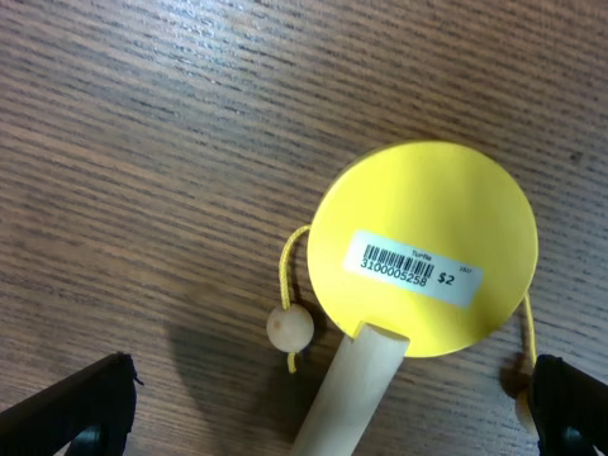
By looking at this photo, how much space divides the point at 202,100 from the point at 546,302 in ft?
0.314

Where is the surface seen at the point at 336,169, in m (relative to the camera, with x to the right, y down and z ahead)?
(0.008, -0.013, 0.094)

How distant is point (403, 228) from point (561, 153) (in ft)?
0.129

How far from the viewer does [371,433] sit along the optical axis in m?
0.120

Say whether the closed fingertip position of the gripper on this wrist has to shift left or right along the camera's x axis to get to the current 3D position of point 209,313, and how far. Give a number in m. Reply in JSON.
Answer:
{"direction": "left", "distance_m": 0.031}

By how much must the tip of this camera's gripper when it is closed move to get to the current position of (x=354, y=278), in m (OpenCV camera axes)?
(0.005, -0.023, -0.004)

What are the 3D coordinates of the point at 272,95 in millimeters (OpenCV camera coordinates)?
(-7, -29, 90)

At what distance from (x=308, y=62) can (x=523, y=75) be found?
0.045 metres

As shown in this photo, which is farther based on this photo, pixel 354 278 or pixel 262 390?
pixel 262 390

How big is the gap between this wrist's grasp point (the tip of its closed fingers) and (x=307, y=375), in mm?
22

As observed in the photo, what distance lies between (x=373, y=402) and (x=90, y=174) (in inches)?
3.43

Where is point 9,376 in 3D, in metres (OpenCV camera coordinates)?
(-0.087, 0.044, 0.128)

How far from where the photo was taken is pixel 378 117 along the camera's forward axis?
0.089m

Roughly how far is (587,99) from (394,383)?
8.4 cm

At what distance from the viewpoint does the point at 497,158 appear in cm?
8.8

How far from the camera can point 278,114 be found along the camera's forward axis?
0.091 metres

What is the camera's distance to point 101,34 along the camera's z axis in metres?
0.091

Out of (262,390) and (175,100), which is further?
(262,390)

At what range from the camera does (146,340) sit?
0.384 ft

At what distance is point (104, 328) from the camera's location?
0.386ft

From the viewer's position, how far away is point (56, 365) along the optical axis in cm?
12.4

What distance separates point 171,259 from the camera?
0.352ft

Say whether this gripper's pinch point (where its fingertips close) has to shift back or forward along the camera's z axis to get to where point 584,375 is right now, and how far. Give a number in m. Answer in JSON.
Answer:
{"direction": "back", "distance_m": 0.020}

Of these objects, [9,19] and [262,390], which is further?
[262,390]

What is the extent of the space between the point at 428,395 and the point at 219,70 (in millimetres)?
100
